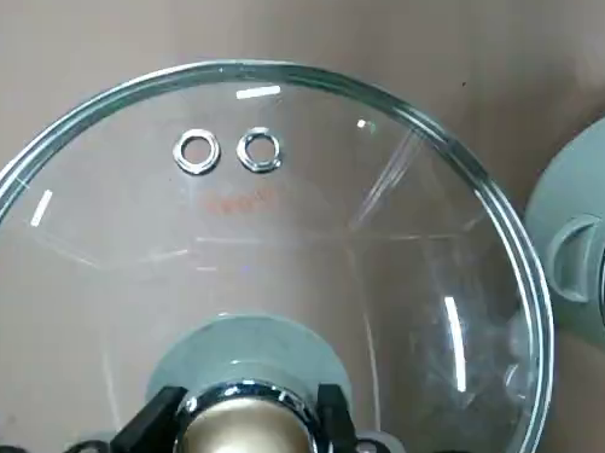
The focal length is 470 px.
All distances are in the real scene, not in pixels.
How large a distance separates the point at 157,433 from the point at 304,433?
0.131 ft

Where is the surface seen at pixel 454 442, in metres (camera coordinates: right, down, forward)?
(0.064, 0.091, 0.195)

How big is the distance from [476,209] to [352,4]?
31.9 centimetres

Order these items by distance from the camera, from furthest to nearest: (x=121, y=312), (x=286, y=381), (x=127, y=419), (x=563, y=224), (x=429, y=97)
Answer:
(x=429, y=97) → (x=563, y=224) → (x=127, y=419) → (x=121, y=312) → (x=286, y=381)

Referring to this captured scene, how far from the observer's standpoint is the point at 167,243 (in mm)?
218

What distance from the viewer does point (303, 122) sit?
195 mm

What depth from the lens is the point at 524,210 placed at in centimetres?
50.2

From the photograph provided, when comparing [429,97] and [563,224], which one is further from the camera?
[429,97]

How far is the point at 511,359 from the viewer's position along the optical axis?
192mm

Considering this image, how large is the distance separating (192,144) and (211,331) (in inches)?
3.24

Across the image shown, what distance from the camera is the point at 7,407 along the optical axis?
0.19 m

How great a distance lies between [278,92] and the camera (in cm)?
18.7

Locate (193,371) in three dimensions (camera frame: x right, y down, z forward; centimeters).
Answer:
(-3.3, 4.4, 14.0)

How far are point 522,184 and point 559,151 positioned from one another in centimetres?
4.8

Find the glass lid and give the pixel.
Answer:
[129,259]

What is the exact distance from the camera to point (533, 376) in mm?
184

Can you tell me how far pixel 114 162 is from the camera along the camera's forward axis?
0.19 metres

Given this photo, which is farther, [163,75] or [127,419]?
[127,419]
